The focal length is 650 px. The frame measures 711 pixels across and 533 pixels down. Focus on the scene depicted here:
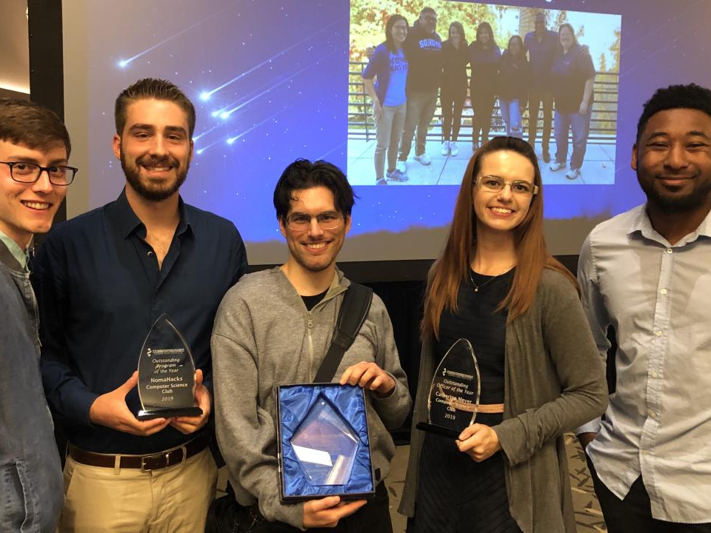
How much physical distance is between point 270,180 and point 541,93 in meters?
2.11

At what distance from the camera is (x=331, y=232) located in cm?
174

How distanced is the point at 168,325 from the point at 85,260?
1.02 ft

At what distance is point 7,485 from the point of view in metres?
1.30

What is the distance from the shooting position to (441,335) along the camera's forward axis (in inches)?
70.3

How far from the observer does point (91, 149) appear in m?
3.77

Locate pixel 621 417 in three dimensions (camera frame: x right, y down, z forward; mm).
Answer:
(780, 444, 1934)

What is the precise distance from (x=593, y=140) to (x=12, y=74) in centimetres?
614

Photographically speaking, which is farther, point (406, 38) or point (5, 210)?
point (406, 38)

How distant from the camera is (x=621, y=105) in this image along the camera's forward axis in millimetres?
4985

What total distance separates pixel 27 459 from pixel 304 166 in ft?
3.22

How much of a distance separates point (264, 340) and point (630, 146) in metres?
4.22

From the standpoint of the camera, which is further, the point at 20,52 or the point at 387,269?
the point at 20,52

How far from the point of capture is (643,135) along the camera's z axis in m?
1.89

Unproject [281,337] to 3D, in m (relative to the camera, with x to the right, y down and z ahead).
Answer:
(-0.19, 0.19, 1.69)

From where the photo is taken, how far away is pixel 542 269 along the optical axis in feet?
5.63

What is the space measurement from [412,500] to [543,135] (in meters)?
3.65

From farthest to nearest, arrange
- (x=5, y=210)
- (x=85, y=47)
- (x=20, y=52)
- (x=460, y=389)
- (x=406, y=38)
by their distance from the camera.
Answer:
1. (x=20, y=52)
2. (x=406, y=38)
3. (x=85, y=47)
4. (x=460, y=389)
5. (x=5, y=210)

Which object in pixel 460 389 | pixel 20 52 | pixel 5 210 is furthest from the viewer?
pixel 20 52

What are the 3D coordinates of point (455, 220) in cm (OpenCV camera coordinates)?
(28, -13, 185)

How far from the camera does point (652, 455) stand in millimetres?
1837

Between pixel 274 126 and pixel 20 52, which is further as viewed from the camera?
pixel 20 52

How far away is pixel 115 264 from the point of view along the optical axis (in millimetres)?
1830
